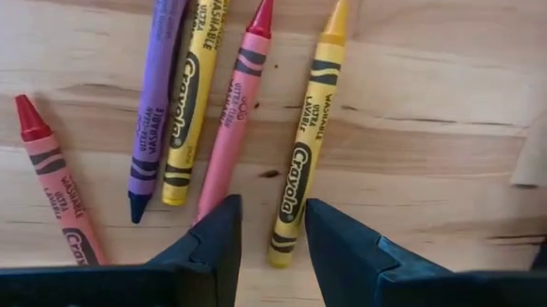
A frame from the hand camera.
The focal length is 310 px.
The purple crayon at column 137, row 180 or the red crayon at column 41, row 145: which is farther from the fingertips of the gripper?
the red crayon
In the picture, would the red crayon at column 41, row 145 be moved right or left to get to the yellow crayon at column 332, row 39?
right
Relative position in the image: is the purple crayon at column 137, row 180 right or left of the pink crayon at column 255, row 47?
left
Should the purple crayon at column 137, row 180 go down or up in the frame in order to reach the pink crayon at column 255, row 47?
up
